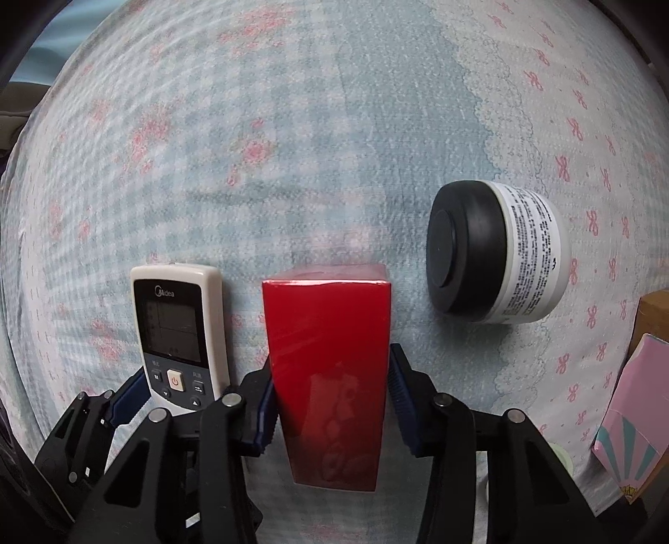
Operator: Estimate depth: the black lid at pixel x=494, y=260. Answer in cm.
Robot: 6.4cm.
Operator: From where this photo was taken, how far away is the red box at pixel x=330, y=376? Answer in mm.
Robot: 81mm.
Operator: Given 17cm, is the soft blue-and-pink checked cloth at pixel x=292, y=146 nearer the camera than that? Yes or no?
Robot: Yes.
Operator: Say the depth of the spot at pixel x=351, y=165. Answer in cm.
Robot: 10.5cm.
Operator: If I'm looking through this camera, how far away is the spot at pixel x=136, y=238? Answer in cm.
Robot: 12.2cm.
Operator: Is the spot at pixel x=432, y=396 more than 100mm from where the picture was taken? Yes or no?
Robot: No.
